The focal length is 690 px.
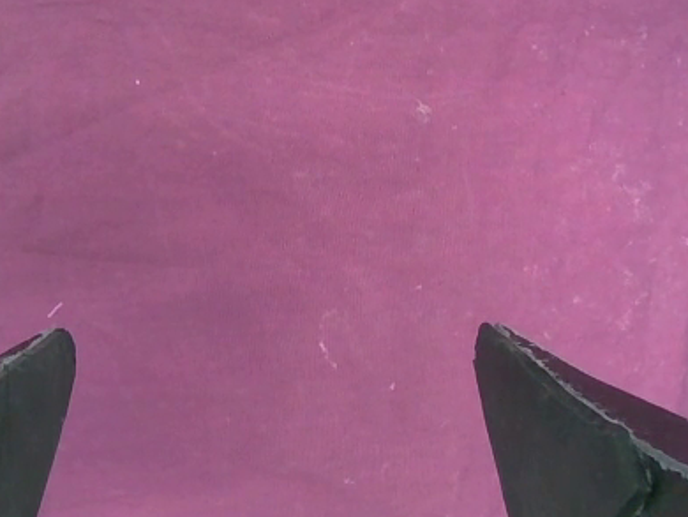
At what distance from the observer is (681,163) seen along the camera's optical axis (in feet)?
0.98

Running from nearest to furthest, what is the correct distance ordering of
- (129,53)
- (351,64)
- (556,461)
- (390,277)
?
(556,461) → (129,53) → (351,64) → (390,277)

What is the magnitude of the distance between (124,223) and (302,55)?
0.08 m

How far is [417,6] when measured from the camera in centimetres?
24.4

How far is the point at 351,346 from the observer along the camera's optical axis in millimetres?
266

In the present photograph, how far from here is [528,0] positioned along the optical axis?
0.845 feet

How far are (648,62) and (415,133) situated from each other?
108 millimetres

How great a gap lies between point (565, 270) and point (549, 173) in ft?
0.14

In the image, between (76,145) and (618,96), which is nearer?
(76,145)

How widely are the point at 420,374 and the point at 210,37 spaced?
0.15 m

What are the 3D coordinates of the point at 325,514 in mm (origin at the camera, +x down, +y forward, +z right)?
(101, 278, -8)

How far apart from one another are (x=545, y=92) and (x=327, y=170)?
0.09 meters

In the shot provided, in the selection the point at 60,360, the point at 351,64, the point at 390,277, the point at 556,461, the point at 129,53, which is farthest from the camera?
the point at 390,277

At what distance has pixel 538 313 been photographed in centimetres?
29.2

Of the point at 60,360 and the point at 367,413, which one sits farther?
the point at 367,413

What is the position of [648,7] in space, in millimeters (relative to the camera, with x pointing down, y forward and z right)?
(-101, 276, 123)

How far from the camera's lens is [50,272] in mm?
223

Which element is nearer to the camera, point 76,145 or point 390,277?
point 76,145

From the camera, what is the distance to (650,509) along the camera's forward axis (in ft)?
0.26

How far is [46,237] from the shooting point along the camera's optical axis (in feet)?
0.72

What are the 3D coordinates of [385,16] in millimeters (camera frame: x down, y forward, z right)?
(-86, 241, 15)

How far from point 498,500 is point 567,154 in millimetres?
151

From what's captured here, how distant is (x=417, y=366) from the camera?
0.28 metres
